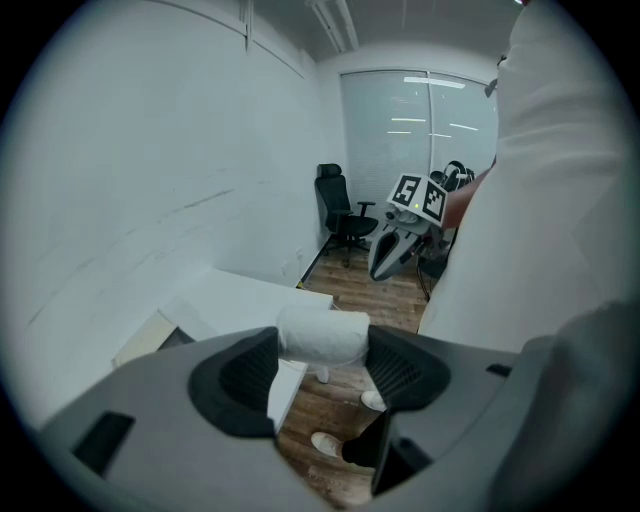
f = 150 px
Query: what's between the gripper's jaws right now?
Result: a white roll
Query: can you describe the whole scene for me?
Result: it's a room with white walls, a wood-look floor and a glass panel at the back. a white table is on the left, and a person in a white top stands on the right by another gripper with black and white square markers on it. a gripper is in the foreground, with a black chair further back.
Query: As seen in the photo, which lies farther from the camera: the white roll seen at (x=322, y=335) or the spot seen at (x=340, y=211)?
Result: The spot seen at (x=340, y=211) is more distant.
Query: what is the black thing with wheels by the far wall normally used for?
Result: it's for sitting on, usually at a desk.
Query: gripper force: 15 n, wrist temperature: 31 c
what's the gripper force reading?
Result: 15 n
